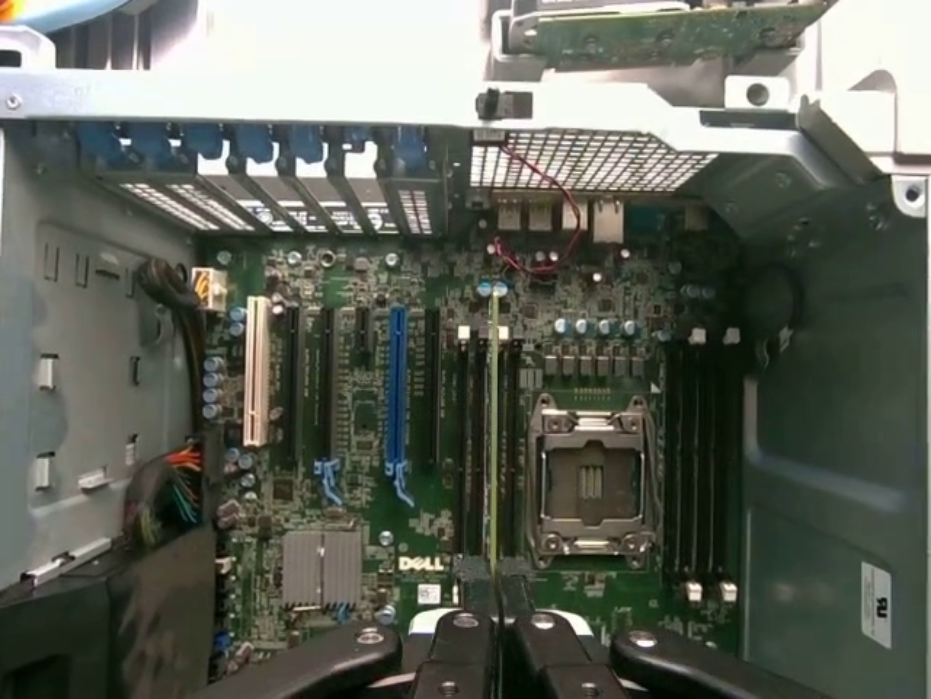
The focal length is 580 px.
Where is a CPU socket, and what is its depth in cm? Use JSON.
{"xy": [592, 501], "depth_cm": 34.1}
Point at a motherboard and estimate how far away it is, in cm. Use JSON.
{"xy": [428, 404], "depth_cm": 34.3}
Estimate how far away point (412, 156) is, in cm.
22.9
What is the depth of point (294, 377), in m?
0.34
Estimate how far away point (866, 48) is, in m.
0.38
